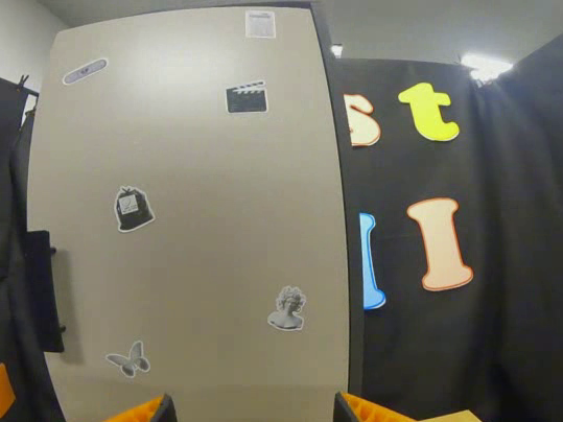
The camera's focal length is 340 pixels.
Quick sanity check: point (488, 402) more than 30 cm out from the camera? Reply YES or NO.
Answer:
YES
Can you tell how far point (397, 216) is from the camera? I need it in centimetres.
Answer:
87.8 cm
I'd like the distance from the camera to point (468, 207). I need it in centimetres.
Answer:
86.8 cm
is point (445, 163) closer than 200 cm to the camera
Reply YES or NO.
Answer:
YES
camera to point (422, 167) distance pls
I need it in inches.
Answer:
36.1 in
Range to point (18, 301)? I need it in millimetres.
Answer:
694 mm
